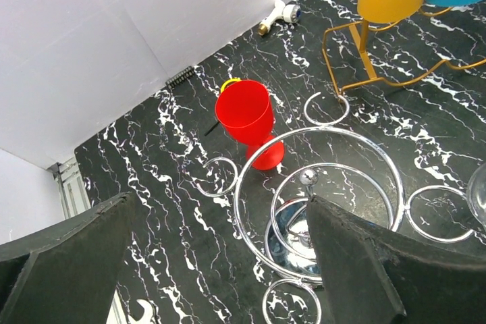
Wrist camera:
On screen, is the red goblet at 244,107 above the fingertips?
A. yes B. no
A. yes
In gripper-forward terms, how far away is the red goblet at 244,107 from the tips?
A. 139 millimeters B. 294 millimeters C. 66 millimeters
B. 294 millimeters
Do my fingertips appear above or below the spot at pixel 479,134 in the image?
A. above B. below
B. below
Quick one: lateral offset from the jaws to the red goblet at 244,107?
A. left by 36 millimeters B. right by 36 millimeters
B. right by 36 millimeters
